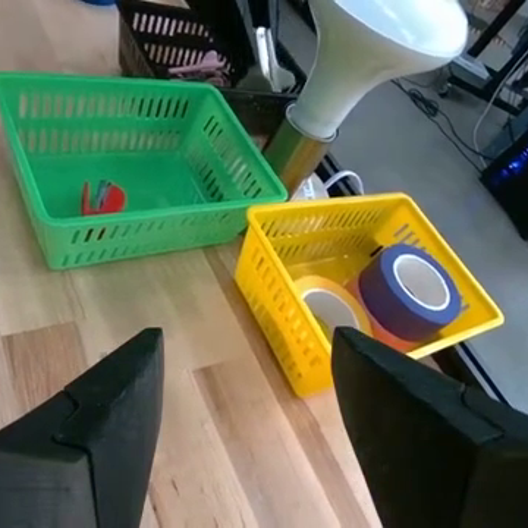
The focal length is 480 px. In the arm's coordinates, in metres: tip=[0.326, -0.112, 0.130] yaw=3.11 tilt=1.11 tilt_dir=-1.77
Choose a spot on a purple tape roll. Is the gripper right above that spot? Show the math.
Purple tape roll: pixel (408, 288)
Going straight down, the gripper lands at: (127, 508)
Error right in the picture ≈ 0.152 m
Error up in the picture ≈ 0.130 m
Picture right, in the arm's axes = (cos(yaw), sin(yaw)) = (cos(3.11), sin(3.11)) = (-1.000, 0.032)
Picture up, in the arm's axes = (-sin(yaw), cos(yaw)) = (-0.032, -1.000)
Move = error right × picture right + error up × picture up = 0.152 × (-1.000, 0.032) + 0.130 × (-0.032, -1.000) = (-0.156, -0.125) m
Goal = tip + move = (0.326, -0.112) + (-0.156, -0.125) = (0.170, -0.237) m
Length of the move = √((-0.156)² + (-0.125)²) = 0.200 m
Lined up (within 0.02 m)? 0.200 ≥ 0.02, so no
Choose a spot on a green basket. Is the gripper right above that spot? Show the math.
Green basket: pixel (147, 134)
Going straight down, the gripper lands at: (127, 508)
Error right in the picture ≈ -0.022 m (measured parallel to the ground, though from here the point appears right of the landing spot)
Error up in the picture ≈ 0.234 m
Picture right, in the arm's axes = (cos(yaw), sin(yaw)) = (cos(3.11), sin(3.11)) = (-1.000, 0.032)
Picture up, in the arm's axes = (-sin(yaw), cos(yaw)) = (-0.032, -1.000)
Move = error right × picture right + error up × picture up = -0.022 × (-1.000, 0.032) + 0.234 × (-0.032, -1.000) = (0.015, -0.235) m
Goal = tip + move = (0.326, -0.112) + (0.015, -0.235) = (0.341, -0.347) m
Length of the move = √(0.015² + (-0.235)²) = 0.235 m
Lined up (within 0.02 m)? 0.235 ≥ 0.02, so no
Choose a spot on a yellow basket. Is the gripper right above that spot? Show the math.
Yellow basket: pixel (320, 236)
Going straight down, the gripper lands at: (127, 508)
Error right in the picture ≈ 0.107 m
Error up in the picture ≈ 0.177 m
Picture right, in the arm's axes = (cos(yaw), sin(yaw)) = (cos(3.11), sin(3.11)) = (-1.000, 0.032)
Picture up, in the arm's axes = (-sin(yaw), cos(yaw)) = (-0.032, -1.000)
Move = error right × picture right + error up × picture up = 0.107 × (-1.000, 0.032) + 0.177 × (-0.032, -1.000) = (-0.113, -0.174) m
Goal = tip + move = (0.326, -0.112) + (-0.113, -0.174) = (0.213, -0.286) m
Length of the move = √((-0.113)² + (-0.174)²) = 0.207 m
Lined up (within 0.02 m)? 0.207 ≥ 0.02, so no
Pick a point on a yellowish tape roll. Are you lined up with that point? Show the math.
Yellowish tape roll: pixel (336, 307)
Going straight down, the gripper lands at: (127, 508)
Error right in the picture ≈ 0.112 m
Error up in the picture ≈ 0.121 m
Picture right, in the arm's axes = (cos(yaw), sin(yaw)) = (cos(3.11), sin(3.11)) = (-1.000, 0.032)
Picture up, in the arm's axes = (-sin(yaw), cos(yaw)) = (-0.032, -1.000)
Move = error right × picture right + error up × picture up = 0.112 × (-1.000, 0.032) + 0.121 × (-0.032, -1.000) = (-0.116, -0.117) m
Goal = tip + move = (0.326, -0.112) + (-0.116, -0.117) = (0.210, -0.229) m
Length of the move = √((-0.116)² + (-0.117)²) = 0.165 m
Lined up (within 0.02 m)? 0.165 ≥ 0.02, so no
